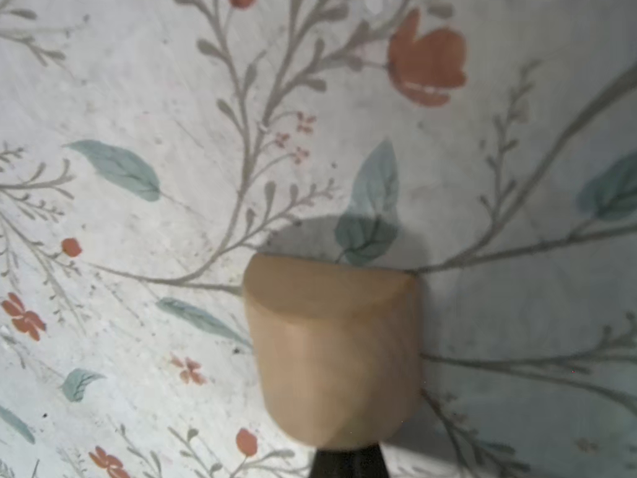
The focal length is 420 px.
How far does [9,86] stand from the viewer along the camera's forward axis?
103 mm

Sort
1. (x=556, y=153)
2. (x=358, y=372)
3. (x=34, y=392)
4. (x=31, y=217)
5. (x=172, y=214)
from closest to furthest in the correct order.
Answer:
(x=556, y=153)
(x=358, y=372)
(x=172, y=214)
(x=31, y=217)
(x=34, y=392)

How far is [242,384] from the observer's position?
0.12 metres

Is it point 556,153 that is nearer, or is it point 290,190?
point 556,153

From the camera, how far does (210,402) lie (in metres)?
0.12

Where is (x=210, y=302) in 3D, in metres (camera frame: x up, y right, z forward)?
(-0.014, -0.026, 0.106)

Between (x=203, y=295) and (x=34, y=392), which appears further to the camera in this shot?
(x=34, y=392)

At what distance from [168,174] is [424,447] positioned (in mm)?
81

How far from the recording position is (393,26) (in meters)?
0.06

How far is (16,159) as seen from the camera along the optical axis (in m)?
0.11

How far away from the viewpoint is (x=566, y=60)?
5.2 centimetres

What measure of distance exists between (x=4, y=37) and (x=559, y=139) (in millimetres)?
117

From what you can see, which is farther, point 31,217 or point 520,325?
point 31,217

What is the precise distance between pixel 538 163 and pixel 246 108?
51 millimetres

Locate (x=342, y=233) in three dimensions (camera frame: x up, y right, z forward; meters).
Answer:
(0.001, 0.005, 0.080)

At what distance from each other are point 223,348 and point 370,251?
0.172 ft

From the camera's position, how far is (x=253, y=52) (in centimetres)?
7.2

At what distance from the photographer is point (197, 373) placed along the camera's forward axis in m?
0.12

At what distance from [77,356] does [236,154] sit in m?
0.10

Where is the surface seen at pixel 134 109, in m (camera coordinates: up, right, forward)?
(0.026, -0.038, 0.090)

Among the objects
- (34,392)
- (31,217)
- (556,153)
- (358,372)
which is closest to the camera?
(556,153)

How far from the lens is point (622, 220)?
58 millimetres
